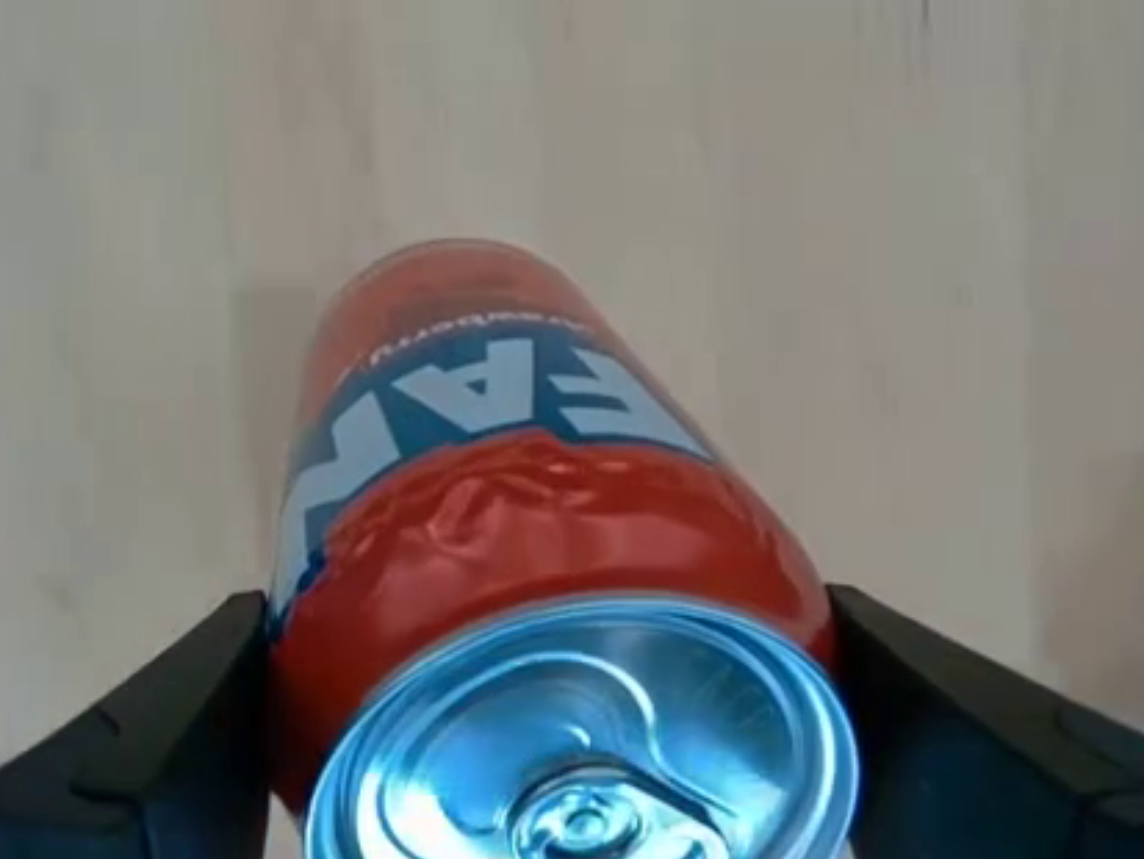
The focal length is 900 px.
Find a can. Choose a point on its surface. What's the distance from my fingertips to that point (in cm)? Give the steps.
Where the fingertips would meet: pixel (536, 651), depth: about 10.9 cm
Can: pixel (563, 744), depth: about 8.5 cm
Ahead = object depth - fingertip depth = 8.5 - 10.9 = -2.4 cm
Right of the fingertips: about 0.0 cm
Down from the fingertips: about 0.5 cm
Straight-line distance = sqrt(ahead^2 + right^2 + down^2) = sqrt((-2.4)^2 + 0.0^2 + 0.5^2) = 2.5 cm
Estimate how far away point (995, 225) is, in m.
0.264
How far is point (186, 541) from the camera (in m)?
0.273
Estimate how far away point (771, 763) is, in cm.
8.8
